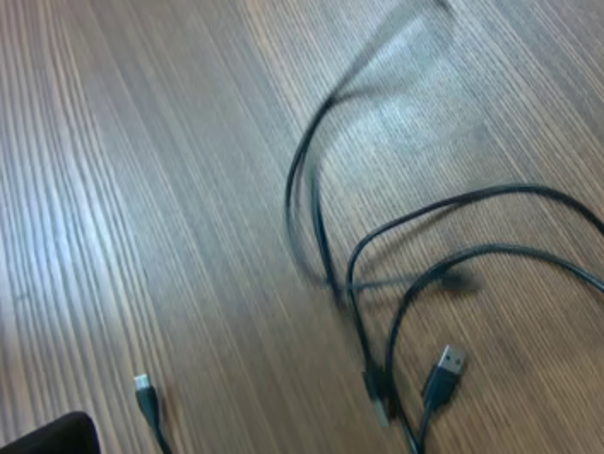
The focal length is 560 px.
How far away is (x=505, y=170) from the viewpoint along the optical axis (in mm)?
297

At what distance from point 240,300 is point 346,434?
0.315ft

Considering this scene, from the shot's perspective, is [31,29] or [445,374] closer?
[445,374]

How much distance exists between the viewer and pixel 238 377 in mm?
315

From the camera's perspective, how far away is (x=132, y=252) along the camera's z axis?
35.7cm

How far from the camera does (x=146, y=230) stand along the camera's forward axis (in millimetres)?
358

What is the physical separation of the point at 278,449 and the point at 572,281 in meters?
0.179

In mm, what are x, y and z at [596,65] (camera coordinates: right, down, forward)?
(166, -91, 296)

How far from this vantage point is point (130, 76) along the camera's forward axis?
39.3cm

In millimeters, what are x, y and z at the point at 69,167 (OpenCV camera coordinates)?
(-153, -40, 389)

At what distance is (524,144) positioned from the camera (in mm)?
297

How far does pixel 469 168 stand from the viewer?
0.996 feet

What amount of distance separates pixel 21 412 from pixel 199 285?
0.134 meters

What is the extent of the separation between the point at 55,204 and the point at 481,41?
0.290 meters

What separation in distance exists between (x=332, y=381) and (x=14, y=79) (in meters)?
0.316

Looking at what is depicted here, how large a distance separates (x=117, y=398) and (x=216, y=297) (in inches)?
3.25

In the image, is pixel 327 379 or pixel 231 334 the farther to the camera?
pixel 231 334

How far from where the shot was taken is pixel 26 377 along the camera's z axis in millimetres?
359

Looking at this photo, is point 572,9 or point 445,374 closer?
point 445,374

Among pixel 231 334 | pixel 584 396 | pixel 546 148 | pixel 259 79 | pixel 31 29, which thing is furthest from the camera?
pixel 31 29

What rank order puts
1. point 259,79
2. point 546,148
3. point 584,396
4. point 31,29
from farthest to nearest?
point 31,29 → point 259,79 → point 546,148 → point 584,396

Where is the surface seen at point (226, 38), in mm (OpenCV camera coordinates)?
(-48, -124, 377)

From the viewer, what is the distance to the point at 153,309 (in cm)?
34.3
